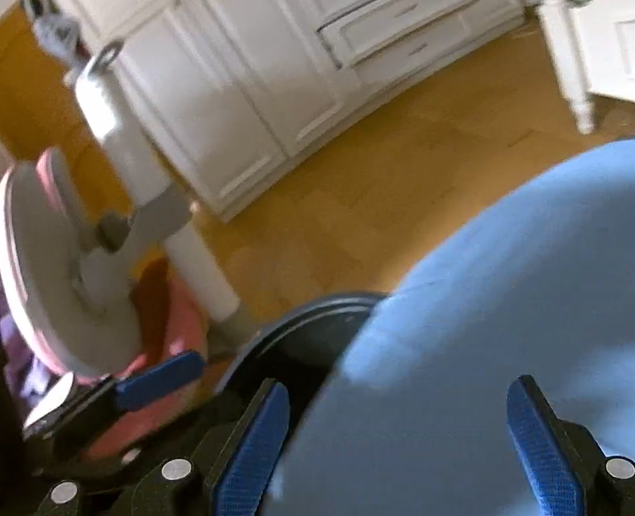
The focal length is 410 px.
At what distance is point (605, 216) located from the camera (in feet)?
0.629

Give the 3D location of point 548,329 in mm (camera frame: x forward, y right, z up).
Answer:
(170, 108, -33)

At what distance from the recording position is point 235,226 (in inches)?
76.54

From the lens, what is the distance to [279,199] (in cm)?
186.8

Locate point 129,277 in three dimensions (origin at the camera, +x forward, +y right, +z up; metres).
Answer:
(0.663, -0.328, -0.028)

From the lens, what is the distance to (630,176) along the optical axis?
0.197m

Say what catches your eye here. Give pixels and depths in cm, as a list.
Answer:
- white pole (150, 189): 68.8 cm
- pink chair (58, 269): 55.9 cm
- blue cloth (590, 257): 18.2 cm

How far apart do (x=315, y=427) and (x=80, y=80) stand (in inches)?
26.32

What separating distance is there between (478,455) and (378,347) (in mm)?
83

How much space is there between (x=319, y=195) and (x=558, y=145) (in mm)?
935

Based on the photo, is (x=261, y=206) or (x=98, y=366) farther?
(x=261, y=206)

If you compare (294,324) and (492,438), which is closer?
(492,438)

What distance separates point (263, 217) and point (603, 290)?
5.672ft

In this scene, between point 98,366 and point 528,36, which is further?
point 528,36

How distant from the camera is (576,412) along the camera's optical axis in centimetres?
13.8

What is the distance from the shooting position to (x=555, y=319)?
0.172m

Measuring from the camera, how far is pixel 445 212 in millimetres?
1168

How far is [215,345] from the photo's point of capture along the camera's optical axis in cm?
86.3
